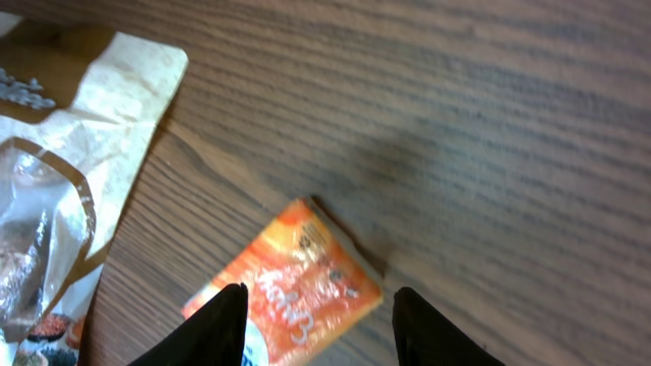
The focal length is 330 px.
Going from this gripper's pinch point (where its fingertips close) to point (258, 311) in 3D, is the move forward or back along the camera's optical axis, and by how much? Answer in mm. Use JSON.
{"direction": "forward", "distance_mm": 36}

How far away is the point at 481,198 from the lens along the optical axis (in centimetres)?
14.2

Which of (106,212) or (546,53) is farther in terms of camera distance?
(106,212)

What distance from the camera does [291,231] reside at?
0.129 meters

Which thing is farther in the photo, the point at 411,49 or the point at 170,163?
the point at 170,163

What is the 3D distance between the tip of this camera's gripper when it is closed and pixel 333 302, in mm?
31

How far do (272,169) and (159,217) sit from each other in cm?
6.7

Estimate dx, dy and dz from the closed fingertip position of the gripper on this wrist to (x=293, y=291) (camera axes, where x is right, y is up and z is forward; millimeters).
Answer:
(-11, -7, 32)

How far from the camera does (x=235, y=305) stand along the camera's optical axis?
0.084 metres

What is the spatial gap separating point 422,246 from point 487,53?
0.293ft

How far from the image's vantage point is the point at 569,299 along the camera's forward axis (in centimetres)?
13.4

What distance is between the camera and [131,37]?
17.5 centimetres

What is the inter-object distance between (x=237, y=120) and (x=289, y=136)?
29 mm

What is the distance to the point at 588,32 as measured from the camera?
13.5 cm

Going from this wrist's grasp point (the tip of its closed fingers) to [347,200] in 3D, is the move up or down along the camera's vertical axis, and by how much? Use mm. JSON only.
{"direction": "up", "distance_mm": 26}

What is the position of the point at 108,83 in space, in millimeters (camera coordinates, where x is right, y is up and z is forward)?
(-106, 48, 162)

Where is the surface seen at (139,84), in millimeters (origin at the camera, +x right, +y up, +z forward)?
(-92, 49, 164)

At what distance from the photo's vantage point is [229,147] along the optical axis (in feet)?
0.542

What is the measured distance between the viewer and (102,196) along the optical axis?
163mm

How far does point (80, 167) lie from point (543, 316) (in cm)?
21.9

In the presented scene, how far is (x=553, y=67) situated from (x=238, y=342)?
0.158 m

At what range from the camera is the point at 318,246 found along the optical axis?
0.126 m

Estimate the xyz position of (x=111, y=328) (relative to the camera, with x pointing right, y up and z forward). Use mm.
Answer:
(-114, -80, 177)

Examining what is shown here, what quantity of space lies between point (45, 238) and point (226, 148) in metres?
0.100
